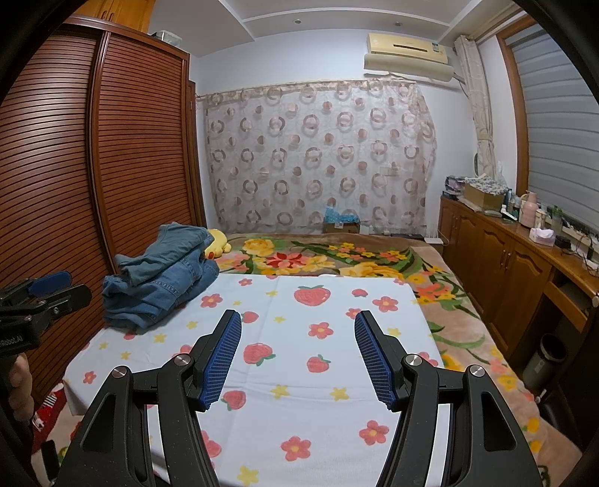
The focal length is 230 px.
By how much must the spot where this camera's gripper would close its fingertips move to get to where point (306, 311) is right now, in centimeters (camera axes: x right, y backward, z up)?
(1.2, -37.7, -8.7)

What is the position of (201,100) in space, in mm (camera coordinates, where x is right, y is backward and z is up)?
(-1083, -2003, 1682)

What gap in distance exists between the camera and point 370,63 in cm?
149.5

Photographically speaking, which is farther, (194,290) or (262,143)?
(262,143)

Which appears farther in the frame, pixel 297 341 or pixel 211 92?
pixel 211 92

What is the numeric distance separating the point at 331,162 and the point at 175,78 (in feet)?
5.066

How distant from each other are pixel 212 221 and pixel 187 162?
1313 mm

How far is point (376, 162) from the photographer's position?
2004mm

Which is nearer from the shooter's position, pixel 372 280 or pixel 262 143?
pixel 372 280

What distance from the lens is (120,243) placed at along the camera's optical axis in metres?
0.837

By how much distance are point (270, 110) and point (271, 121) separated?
0.120m

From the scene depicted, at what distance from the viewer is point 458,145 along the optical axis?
68.17 inches

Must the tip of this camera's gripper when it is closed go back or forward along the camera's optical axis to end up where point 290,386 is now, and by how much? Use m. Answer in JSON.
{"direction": "forward", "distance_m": 0.200}

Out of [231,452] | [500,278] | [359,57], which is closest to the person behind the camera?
[231,452]

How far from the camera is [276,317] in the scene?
49.1 centimetres

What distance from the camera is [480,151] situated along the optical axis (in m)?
1.461

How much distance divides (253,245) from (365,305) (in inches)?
43.89

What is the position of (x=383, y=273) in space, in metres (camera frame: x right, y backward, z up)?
(0.426, -1.173, -0.095)

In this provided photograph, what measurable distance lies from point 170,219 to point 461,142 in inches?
99.33

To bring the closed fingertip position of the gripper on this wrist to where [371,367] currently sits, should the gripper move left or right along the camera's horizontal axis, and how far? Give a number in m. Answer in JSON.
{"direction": "right", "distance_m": 0.030}

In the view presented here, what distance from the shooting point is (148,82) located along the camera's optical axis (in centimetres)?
76.8

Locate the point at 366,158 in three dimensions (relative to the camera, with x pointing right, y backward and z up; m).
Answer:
(0.607, -2.012, 0.895)

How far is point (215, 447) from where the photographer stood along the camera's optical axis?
0.223m

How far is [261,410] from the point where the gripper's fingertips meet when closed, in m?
0.255

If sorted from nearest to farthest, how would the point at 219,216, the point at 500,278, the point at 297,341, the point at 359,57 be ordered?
the point at 297,341 < the point at 500,278 < the point at 359,57 < the point at 219,216

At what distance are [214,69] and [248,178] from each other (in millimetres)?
1360

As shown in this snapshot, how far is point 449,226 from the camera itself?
1839 millimetres
